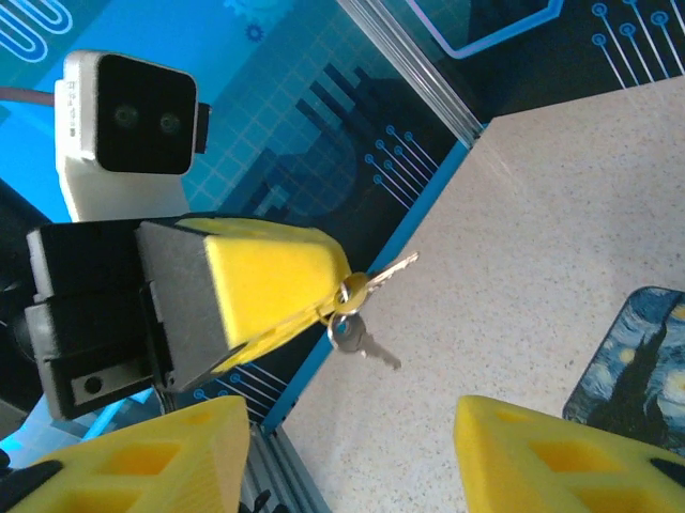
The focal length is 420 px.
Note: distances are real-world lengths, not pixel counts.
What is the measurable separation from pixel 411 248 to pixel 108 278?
0.643 meters

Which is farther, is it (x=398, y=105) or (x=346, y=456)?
(x=398, y=105)

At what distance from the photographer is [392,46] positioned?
782 mm

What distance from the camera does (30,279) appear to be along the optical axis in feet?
0.628

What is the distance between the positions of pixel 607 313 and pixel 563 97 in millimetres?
424

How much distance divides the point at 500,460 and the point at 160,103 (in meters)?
0.166

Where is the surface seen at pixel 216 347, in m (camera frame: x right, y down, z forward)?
(-0.038, 0.026, 0.126)

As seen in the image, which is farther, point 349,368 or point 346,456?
point 349,368

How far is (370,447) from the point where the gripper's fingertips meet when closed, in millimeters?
492

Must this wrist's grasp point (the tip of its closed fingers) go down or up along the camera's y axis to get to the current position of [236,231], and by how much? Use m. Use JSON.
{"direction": "up", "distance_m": 0.044}

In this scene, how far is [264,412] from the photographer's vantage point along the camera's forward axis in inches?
31.47

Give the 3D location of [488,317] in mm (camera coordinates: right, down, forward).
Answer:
(181, 72, 524)

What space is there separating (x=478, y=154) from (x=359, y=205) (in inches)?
9.64

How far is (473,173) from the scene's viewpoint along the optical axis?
75.4 centimetres

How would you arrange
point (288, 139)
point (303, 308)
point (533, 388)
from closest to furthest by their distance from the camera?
point (303, 308), point (533, 388), point (288, 139)

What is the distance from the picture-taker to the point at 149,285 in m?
0.153

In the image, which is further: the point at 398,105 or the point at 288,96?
the point at 398,105

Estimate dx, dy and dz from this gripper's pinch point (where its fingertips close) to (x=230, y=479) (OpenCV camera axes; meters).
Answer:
(-0.024, 0.009, -0.011)

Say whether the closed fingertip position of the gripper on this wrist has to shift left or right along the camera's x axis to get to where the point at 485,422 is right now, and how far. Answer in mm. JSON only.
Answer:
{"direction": "right", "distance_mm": 24}

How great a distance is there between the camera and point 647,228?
0.436 metres

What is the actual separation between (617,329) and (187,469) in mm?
347

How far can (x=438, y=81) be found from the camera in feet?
2.691

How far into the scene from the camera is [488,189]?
0.690 metres

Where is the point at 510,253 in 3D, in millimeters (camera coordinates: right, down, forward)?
(223, -9, 563)

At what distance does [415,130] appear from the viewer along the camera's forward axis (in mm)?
851

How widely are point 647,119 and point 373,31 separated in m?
0.477

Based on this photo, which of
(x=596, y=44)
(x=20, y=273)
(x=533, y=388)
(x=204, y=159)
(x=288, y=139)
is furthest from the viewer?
(x=288, y=139)
